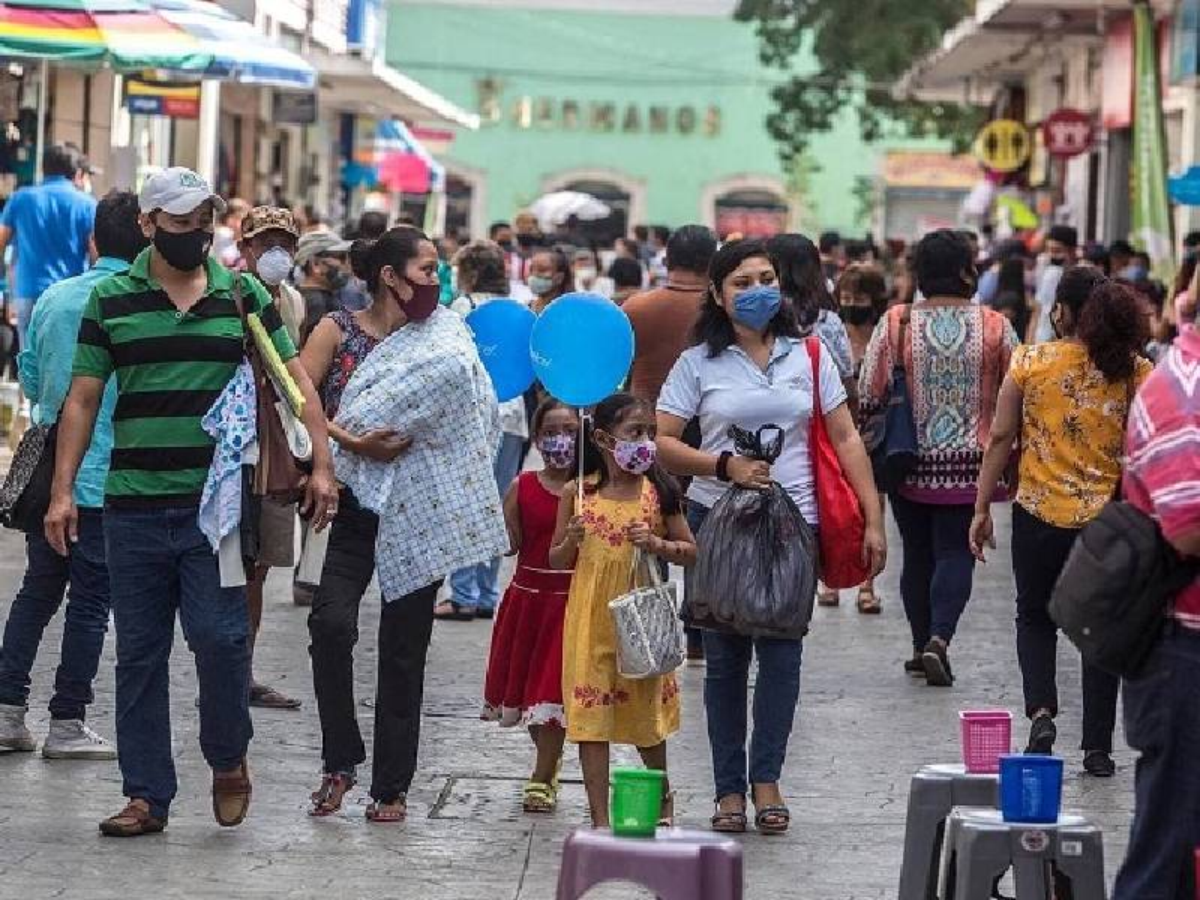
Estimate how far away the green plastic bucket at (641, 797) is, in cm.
1192.9
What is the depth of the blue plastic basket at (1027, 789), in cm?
1215.5
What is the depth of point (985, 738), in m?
13.311
